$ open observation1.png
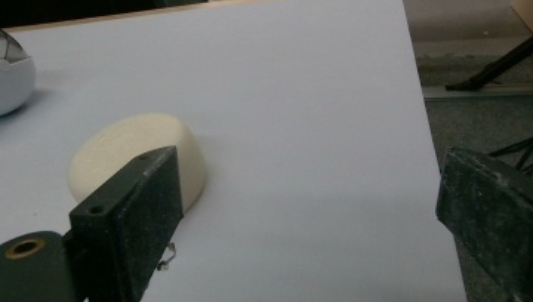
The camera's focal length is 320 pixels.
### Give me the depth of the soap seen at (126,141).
6.7 in

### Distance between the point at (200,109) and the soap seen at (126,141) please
3.3 in

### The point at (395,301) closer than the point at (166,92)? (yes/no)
yes

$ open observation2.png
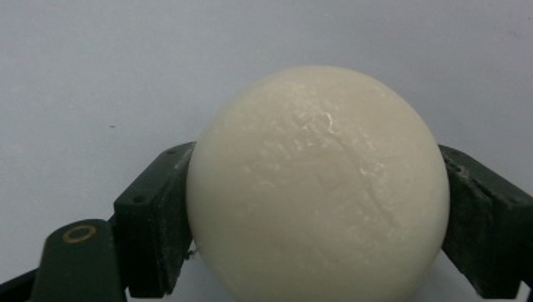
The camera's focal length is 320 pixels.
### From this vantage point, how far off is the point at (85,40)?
4.9 in

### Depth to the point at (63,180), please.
4.6 in

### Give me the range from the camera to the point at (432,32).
4.4 in

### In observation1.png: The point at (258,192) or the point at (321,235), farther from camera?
the point at (258,192)

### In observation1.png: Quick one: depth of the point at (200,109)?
9.7 in

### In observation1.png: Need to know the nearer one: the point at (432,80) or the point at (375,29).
the point at (375,29)

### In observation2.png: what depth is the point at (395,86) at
4.4 in

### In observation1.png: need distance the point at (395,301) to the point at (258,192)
3.2 in

